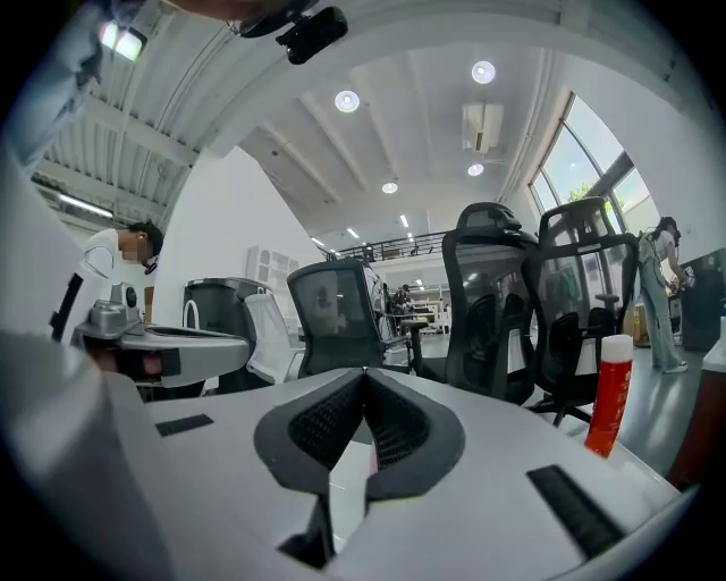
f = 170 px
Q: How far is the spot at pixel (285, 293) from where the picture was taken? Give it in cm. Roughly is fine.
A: approx. 290 cm
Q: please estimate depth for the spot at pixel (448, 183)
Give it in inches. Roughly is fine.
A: approx. 178 in
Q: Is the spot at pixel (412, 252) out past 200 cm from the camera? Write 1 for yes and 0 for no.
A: 1
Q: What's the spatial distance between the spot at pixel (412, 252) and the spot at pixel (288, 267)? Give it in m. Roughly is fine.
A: approx. 3.60 m
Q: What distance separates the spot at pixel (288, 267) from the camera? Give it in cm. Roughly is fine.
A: approx. 307 cm
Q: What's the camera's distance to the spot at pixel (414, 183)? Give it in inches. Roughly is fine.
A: approx. 193 in
